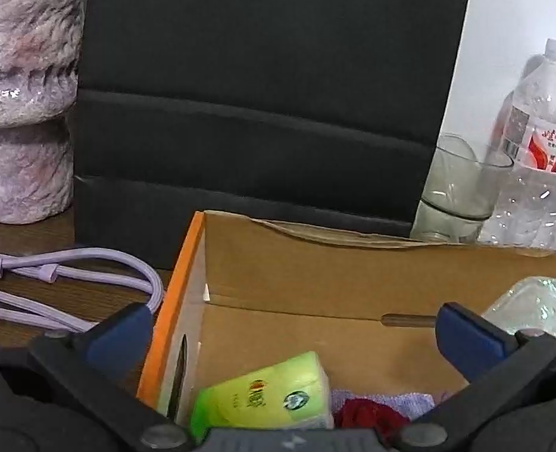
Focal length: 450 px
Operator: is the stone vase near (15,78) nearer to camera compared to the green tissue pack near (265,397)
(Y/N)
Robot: N
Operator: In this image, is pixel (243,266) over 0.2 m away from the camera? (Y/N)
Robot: Y
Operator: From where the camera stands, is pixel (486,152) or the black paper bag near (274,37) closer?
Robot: the black paper bag near (274,37)
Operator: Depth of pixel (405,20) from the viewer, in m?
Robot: 0.256 m
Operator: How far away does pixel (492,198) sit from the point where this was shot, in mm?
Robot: 388 mm
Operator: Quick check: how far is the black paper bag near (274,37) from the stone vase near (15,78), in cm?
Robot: 19.7 cm
